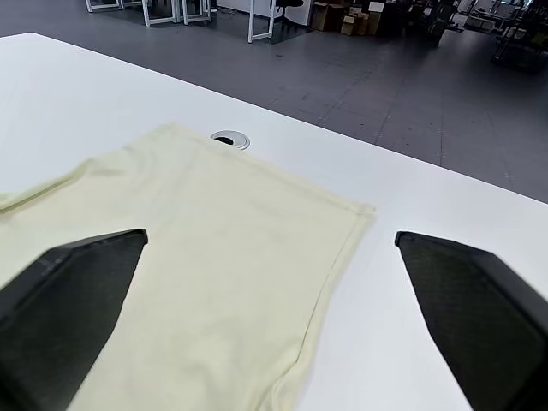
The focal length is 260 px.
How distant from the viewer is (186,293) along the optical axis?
0.22 m

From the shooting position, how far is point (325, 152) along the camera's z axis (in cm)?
39.9

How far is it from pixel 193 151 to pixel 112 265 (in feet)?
1.00

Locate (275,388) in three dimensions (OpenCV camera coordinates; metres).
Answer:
(0.001, 0.114, 0.176)

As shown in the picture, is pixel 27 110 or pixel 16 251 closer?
pixel 16 251

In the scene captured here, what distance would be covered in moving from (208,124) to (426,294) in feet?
1.34

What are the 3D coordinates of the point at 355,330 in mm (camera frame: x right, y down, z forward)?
(66, 90, 212)

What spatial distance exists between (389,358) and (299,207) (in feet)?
0.56

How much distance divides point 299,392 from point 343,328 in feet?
0.20

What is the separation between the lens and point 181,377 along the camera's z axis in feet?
0.57

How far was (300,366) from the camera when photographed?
188 millimetres

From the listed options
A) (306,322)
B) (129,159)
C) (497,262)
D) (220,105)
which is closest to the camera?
(497,262)

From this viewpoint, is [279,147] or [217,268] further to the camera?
[279,147]

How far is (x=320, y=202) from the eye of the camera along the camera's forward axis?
0.32 m

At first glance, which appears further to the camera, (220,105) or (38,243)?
(220,105)

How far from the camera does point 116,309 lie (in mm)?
83

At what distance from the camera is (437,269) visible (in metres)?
0.08

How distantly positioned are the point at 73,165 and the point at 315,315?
32.4 cm

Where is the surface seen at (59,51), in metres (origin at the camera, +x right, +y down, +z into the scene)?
(-0.491, -0.384, 0.585)

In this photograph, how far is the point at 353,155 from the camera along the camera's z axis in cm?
40.2

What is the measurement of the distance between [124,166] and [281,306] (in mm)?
257

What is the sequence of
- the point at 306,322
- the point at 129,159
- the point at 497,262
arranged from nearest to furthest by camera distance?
the point at 497,262 < the point at 306,322 < the point at 129,159

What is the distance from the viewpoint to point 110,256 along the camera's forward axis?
0.263 feet
